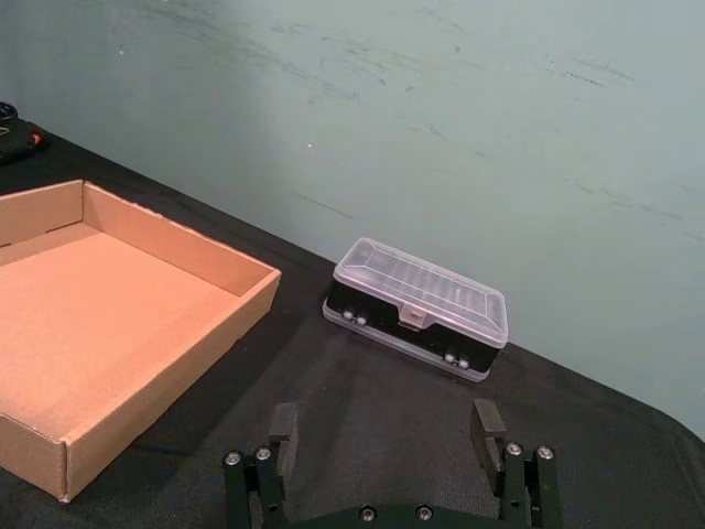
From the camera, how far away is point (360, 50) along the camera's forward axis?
643 mm

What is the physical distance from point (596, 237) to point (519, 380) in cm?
33.4

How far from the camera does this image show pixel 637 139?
22.15 inches

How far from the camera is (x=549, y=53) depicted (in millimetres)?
564

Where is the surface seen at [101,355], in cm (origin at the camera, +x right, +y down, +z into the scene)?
(-15.6, 5.6, 26.9)

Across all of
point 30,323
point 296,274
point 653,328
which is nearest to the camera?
point 30,323

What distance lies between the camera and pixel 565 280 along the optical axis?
65.6 cm

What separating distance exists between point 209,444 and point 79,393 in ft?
0.257

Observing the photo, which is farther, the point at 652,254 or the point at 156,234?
the point at 652,254

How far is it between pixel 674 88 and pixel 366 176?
0.421m

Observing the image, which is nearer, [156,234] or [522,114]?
[156,234]

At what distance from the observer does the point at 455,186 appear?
665mm

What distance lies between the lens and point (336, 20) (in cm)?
64.0

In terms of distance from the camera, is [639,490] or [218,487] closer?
[218,487]

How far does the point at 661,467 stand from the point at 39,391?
46.0 cm

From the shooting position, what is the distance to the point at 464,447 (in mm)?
303

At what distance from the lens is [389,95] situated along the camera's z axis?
0.651 m

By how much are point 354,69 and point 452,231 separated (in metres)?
0.291

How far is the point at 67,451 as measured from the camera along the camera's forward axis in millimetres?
177

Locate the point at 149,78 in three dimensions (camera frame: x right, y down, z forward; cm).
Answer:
(-36.7, -33.9, 78.0)

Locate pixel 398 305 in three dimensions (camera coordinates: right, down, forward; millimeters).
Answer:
(38, 33, 359)

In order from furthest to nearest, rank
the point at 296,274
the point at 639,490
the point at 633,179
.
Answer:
the point at 633,179
the point at 296,274
the point at 639,490

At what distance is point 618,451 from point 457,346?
162 mm
